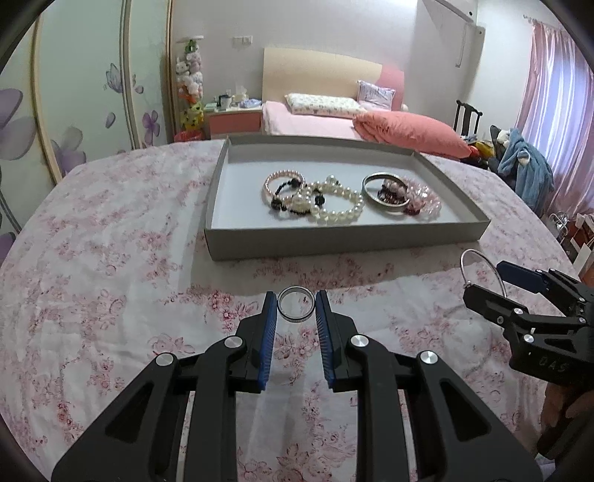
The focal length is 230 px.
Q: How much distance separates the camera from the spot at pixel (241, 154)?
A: The depth is 31.4 cm.
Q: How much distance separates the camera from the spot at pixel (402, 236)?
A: The depth is 19.9 cm.
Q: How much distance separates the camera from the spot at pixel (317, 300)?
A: The depth is 11.4 cm.
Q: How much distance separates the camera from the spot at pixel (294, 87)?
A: The depth is 180.3 cm.
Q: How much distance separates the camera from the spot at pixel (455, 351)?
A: The depth is 13.5 cm.
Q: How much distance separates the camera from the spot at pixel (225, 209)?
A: The depth is 23.0 cm.
